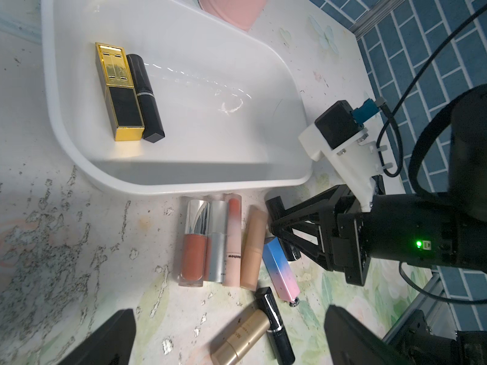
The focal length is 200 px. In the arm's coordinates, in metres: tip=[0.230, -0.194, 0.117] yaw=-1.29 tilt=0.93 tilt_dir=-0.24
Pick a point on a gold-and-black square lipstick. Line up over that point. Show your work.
Gold-and-black square lipstick: at (123, 108)
Spot straight below the gripper: (160, 289)
Error right in the picture ≈ -0.053 m
Error up in the picture ≈ 0.137 m
Picture right, in the arm's axes = (cos(yaw), sin(yaw)) = (cos(-1.29), sin(-1.29)) = (0.277, -0.961)
Picture up, in the arm's axes = (-sin(yaw), cos(yaw)) = (0.961, 0.277)
Move = error right × picture right + error up × picture up = -0.053 × (0.277, -0.961) + 0.137 × (0.961, 0.277) = (0.117, 0.089) m
New position = tip + move = (0.230, -0.194) + (0.117, 0.089) = (0.347, -0.105) m
Distance to move = √(0.117² + 0.089²) = 0.147 m
Already lined up (within 0.02 m)? 0.147 ≥ 0.02, so no
